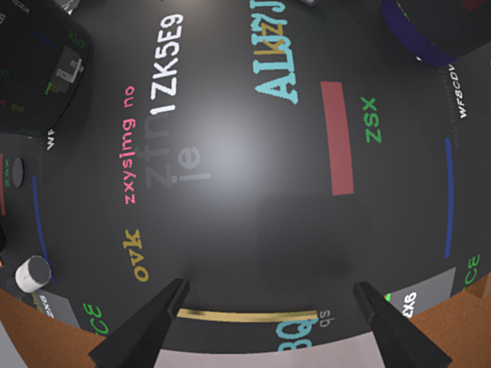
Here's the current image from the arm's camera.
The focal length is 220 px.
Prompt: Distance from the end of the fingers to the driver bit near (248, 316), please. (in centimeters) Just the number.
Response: 1.8

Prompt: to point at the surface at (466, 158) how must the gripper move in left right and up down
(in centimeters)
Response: right: 11.4; up: 5.2

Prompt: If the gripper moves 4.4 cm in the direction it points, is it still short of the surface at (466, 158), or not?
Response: no

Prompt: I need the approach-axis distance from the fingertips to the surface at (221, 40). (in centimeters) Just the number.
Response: 2.5

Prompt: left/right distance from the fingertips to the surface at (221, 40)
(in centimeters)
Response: left: 2.2

